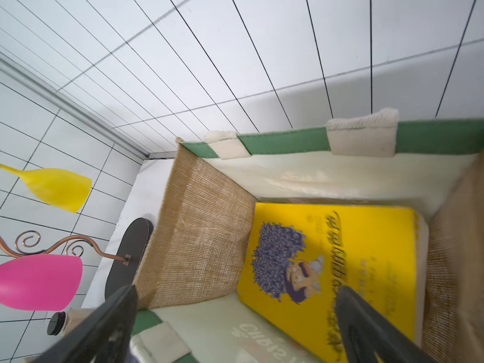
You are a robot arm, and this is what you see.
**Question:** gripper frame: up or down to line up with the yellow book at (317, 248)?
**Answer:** Down

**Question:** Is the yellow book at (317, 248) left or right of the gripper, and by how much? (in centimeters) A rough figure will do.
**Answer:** Right: 10 centimeters

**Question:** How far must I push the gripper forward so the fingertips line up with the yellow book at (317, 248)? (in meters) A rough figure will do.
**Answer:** 0.13 meters

